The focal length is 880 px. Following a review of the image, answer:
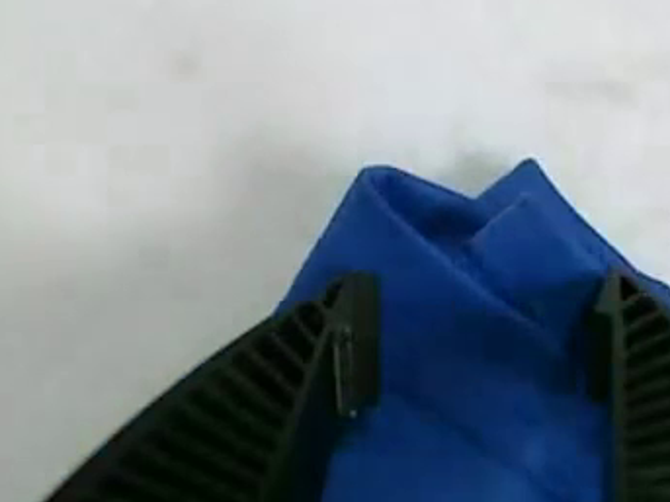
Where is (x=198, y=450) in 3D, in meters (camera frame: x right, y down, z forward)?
(-0.014, 0.021, 0.098)

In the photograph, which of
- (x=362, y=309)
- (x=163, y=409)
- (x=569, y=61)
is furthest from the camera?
(x=569, y=61)

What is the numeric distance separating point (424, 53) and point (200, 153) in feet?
0.15

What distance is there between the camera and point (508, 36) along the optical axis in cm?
16.1

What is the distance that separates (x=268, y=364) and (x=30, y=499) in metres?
0.09

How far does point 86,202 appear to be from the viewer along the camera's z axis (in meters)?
0.17

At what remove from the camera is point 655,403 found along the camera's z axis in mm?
100

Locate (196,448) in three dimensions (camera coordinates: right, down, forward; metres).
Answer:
(-0.015, 0.021, 0.098)

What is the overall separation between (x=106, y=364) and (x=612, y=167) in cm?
10.4

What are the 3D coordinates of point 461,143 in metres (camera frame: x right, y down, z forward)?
(0.024, -0.020, 0.164)

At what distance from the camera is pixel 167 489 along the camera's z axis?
0.09 m

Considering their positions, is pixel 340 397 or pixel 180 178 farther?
pixel 180 178

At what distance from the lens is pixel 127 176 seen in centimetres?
17.3

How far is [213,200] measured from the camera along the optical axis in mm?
172

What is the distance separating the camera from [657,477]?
8.9cm

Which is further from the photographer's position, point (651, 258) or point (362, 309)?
point (651, 258)

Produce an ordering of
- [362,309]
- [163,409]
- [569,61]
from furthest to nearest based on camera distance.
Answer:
[569,61] > [362,309] > [163,409]

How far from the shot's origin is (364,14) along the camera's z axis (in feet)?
0.54

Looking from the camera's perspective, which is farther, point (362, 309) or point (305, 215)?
point (305, 215)

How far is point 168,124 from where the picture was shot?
171 mm
